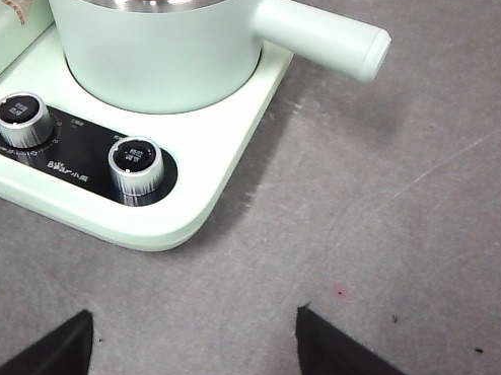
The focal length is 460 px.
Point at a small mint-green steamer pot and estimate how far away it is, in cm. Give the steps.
Position in the image: (177, 54)
Endpoints: (62, 43), (388, 43)
Span in the image = 388 - 62 = 326 px
Actual span ≈ 20.8 cm
Distance from the camera = focal length * actual span / span in the image = 460 * 20.8 / 326 = 29.3 cm
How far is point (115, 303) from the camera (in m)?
0.31
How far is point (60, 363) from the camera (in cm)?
9.8
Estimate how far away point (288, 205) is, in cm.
34.9
